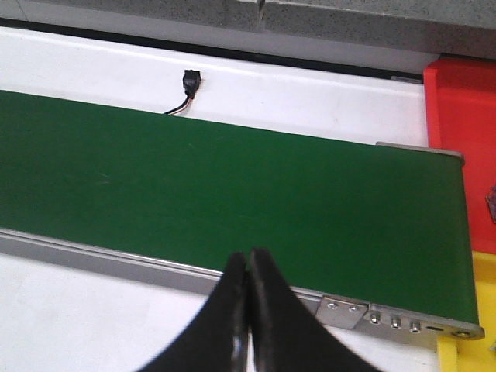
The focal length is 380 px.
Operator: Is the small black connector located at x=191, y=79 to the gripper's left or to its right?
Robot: left
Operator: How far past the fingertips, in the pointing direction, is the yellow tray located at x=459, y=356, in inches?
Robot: 5.9 inches
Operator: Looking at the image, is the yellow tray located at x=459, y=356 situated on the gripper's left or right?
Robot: right
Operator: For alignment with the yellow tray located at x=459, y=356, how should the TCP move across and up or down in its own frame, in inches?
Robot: 6.8 inches to the right and 7.1 inches down
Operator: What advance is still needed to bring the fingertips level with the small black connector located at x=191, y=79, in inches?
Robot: 16.1 inches
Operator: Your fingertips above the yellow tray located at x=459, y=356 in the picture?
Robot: yes
